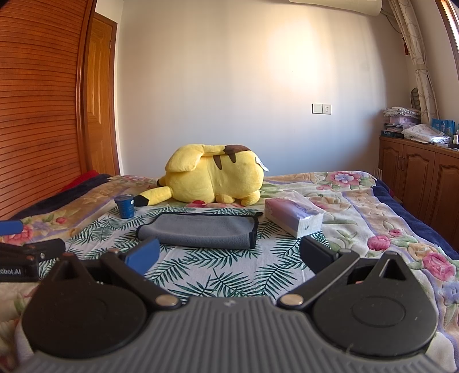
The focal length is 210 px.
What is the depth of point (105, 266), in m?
0.07
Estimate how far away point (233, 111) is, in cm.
170.0
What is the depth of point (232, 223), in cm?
56.4
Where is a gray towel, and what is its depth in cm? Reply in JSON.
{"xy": [174, 228], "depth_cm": 54.0}
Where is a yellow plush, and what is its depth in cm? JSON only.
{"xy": [222, 174], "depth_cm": 78.0}
